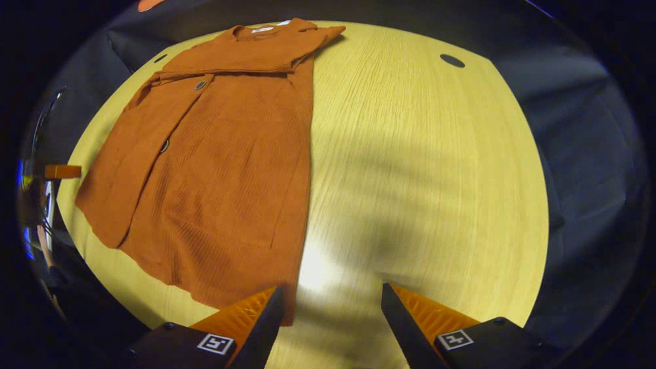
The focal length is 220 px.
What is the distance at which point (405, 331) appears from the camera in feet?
0.27

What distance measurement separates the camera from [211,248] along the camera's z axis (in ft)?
0.54

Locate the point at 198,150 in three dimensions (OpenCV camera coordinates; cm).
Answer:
(-15.3, -4.9, 21.5)

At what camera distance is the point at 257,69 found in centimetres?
26.9

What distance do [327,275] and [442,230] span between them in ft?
0.38

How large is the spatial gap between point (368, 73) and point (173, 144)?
29.4 cm

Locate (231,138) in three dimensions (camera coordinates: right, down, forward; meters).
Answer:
(-0.110, -0.061, 0.220)

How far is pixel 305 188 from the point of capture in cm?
19.3

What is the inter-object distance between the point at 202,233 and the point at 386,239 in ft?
0.56

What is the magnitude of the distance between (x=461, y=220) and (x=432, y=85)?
0.23 meters

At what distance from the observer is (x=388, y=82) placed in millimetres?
265

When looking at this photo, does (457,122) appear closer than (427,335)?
No

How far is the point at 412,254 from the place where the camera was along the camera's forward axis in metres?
0.17

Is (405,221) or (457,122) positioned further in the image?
(457,122)

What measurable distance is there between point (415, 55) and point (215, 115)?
14.45 inches

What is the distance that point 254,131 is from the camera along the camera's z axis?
22.4cm

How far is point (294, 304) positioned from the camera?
150 millimetres

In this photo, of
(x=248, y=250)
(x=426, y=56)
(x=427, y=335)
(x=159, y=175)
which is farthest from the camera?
(x=426, y=56)

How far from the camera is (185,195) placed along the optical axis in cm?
18.9

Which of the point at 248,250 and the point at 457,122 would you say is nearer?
the point at 248,250

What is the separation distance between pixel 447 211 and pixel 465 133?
129 mm

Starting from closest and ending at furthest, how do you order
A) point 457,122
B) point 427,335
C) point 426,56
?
point 427,335, point 457,122, point 426,56

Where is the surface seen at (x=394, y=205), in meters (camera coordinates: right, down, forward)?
(0.062, 0.021, 0.188)
